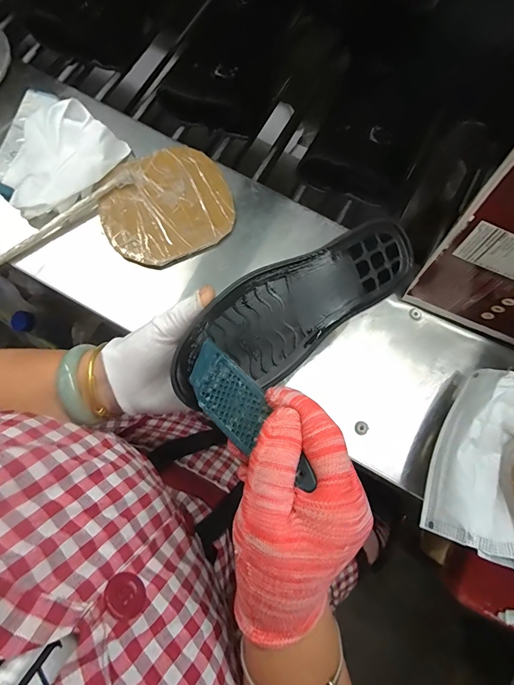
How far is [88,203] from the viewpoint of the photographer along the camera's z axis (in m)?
0.431

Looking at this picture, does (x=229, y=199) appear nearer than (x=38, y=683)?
No

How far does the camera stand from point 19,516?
198 millimetres

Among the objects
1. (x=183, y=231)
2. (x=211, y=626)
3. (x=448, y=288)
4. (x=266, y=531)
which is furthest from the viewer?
(x=183, y=231)

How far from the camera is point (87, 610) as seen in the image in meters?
0.189

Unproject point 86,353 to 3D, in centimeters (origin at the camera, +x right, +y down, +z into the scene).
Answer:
(-14.5, 0.9, 30.7)

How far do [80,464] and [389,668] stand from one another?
140.8 centimetres

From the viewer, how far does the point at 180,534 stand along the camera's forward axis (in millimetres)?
264

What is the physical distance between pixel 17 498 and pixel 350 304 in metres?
0.251

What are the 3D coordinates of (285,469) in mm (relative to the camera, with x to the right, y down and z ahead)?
(14, 62, 177)

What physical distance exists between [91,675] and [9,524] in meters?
0.088

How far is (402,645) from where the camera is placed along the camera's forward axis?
3.736 feet

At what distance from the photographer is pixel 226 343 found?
26.7 centimetres

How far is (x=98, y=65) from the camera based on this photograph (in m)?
0.539

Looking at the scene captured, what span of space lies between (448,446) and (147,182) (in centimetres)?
44.3

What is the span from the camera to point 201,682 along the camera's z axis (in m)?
0.207

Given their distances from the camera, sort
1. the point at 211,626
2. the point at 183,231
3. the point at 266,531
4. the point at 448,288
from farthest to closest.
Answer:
the point at 183,231, the point at 448,288, the point at 211,626, the point at 266,531

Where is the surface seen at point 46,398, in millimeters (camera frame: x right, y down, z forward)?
(-172, 45, 295)

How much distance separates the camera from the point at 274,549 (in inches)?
6.71

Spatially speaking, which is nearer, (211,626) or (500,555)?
(211,626)

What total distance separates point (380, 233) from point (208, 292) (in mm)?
148

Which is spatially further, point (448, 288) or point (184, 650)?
point (448, 288)

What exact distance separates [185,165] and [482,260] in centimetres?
34.7
